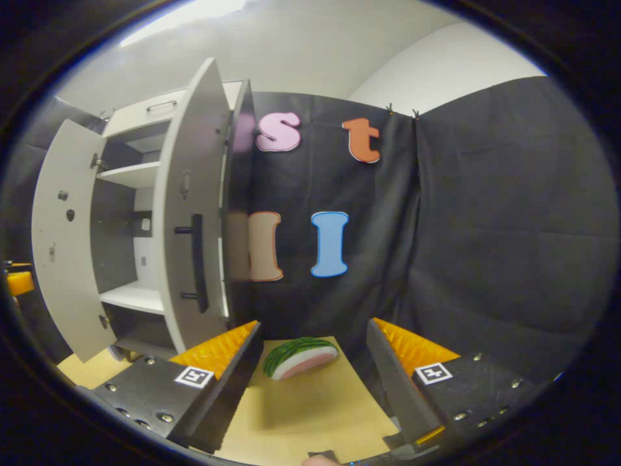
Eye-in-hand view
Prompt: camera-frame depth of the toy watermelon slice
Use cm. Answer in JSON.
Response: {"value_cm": 60.3}

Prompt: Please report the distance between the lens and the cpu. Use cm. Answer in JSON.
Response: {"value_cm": null}

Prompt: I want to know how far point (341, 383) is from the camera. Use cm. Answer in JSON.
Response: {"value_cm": 55.0}

